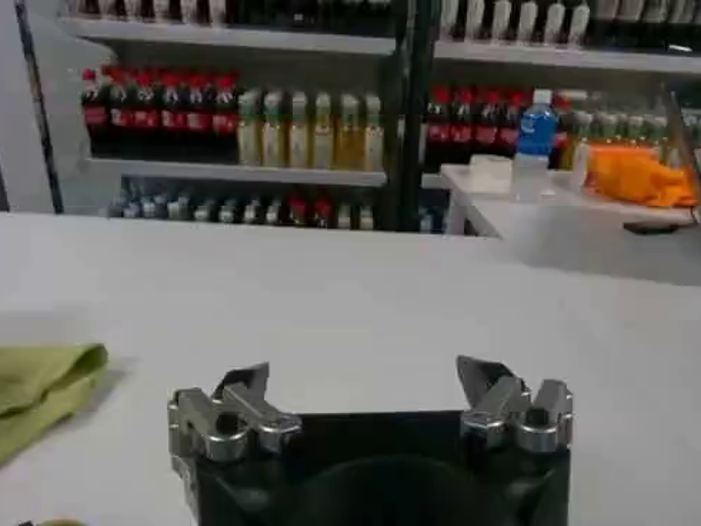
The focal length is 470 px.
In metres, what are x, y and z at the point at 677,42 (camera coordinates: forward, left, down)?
(1.330, -0.929, -0.625)

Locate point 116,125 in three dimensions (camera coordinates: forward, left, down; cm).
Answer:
(133.5, 65.8, -38.6)

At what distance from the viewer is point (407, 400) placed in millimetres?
348

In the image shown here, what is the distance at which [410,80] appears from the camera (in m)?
1.19

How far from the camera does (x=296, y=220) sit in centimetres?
142.5

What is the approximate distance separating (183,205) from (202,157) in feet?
0.55

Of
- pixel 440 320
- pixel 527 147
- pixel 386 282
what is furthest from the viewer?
pixel 527 147

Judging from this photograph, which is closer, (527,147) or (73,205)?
(527,147)

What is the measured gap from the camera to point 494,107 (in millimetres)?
1357

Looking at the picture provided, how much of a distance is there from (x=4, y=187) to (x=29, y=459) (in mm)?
2161

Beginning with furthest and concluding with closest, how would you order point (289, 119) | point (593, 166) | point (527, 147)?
point (289, 119) > point (593, 166) > point (527, 147)

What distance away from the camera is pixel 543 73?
1543mm

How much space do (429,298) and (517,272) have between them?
150 mm

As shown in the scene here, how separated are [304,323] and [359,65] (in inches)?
53.02

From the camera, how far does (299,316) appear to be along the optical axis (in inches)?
18.06

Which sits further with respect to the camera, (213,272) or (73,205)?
(73,205)

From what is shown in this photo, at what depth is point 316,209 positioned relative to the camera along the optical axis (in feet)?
4.75

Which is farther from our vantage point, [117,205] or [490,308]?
[117,205]

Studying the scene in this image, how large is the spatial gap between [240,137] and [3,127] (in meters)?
1.21

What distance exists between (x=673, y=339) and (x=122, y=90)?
1.39m

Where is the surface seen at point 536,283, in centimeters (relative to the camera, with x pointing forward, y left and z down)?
(56.3, -22.3, 2.5)

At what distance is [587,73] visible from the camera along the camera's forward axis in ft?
5.14

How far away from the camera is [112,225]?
670mm
